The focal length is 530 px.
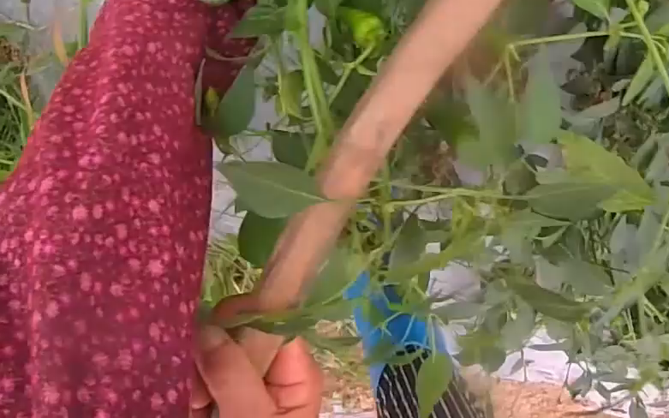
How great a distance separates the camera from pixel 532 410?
103.0 cm

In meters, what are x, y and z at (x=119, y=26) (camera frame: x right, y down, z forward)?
(-0.105, -0.080, 0.220)

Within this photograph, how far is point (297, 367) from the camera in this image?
257 millimetres

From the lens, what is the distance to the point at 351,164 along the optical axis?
220mm

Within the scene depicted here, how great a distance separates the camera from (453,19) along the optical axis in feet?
0.656

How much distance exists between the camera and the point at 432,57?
0.206 metres

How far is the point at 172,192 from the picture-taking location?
0.211 meters

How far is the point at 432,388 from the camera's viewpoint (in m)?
0.349

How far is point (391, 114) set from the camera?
215mm

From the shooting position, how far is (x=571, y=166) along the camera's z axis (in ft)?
0.807
